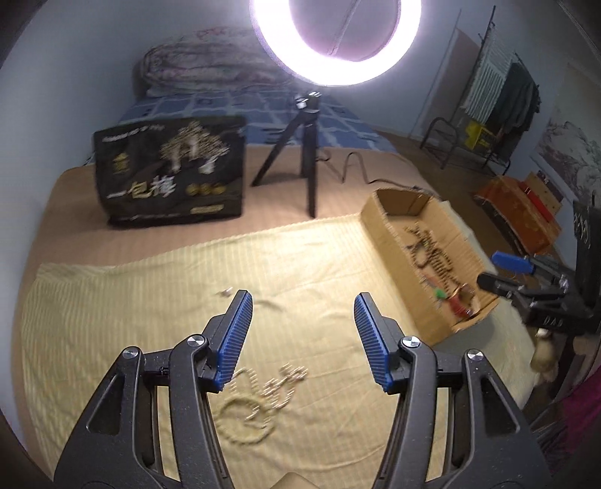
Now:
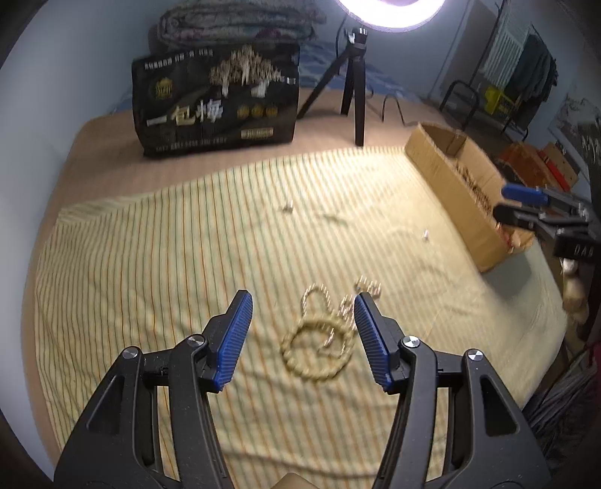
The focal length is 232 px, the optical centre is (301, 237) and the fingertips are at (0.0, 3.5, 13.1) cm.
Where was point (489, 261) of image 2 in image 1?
[437, 337]
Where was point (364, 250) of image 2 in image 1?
[294, 336]
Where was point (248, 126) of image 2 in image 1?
[199, 203]
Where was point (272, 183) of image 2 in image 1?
[215, 265]
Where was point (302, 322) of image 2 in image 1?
[231, 398]
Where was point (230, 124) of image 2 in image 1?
[182, 199]
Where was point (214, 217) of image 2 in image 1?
[163, 298]
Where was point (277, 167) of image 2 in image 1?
[221, 247]
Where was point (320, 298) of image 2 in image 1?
[247, 379]
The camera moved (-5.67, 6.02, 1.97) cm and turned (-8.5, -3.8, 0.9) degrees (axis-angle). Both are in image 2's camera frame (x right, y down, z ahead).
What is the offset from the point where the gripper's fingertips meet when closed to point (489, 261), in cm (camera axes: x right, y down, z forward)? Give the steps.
Same point in image 1: (437, 337)
Lens distortion: too large to triangulate
Depth by eye ≈ 23.1 cm
Right of the camera ≈ 25.0 cm
Down from the camera ≈ 3.2 cm
Offset = (right, down, depth) - fingertips = (25.0, 3.2, 23.1) - (0.0, 3.5, 13.1) = (25.0, -0.3, 10.0) cm
Between the fingers? no
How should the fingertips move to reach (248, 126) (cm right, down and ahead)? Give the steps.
Same point in image 1: (199, 203)
Lens distortion: too large to triangulate
Depth by eye ≈ 29.3 cm
Right of the camera ≈ -7.3 cm
Down from the camera ≈ -15.5 cm
Offset = (right, down, depth) - fingertips = (-7.3, -15.5, 29.3) - (0.0, 3.5, 13.1) = (-7.3, -19.0, 16.2) cm
Between the fingers? no
